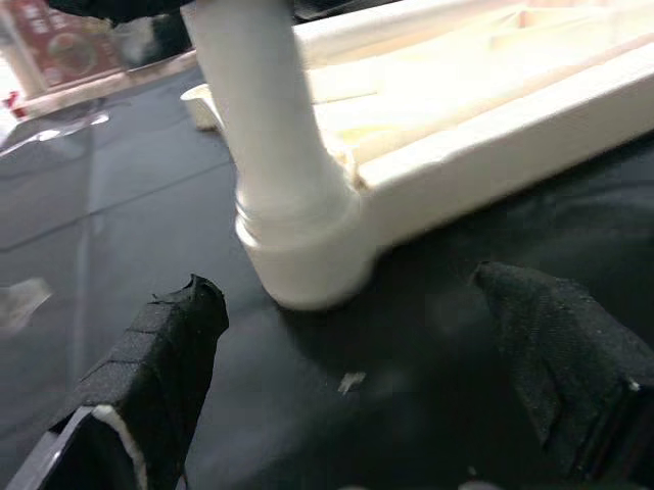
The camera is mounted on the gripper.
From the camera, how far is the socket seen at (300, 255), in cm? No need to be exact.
17
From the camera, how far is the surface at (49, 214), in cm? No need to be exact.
35
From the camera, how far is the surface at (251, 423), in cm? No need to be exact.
15
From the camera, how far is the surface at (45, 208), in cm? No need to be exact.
36
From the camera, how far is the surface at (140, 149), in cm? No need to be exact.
44
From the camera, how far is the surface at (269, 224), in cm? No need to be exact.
16
